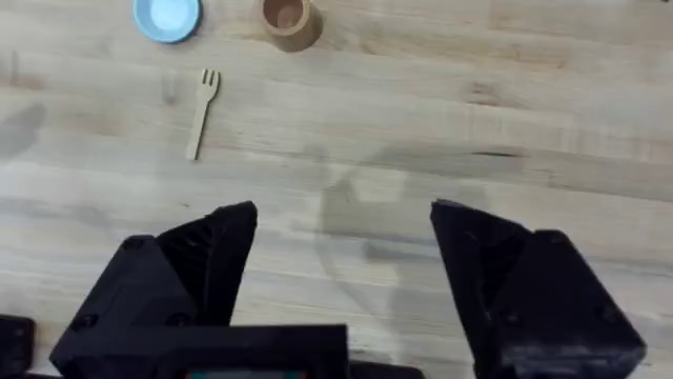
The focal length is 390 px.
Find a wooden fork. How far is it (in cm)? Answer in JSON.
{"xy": [202, 113], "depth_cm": 47.6}
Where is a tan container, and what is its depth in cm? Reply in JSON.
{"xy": [289, 22], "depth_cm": 45.9}
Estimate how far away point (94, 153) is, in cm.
48.3
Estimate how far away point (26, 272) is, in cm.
49.1
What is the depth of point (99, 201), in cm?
48.5
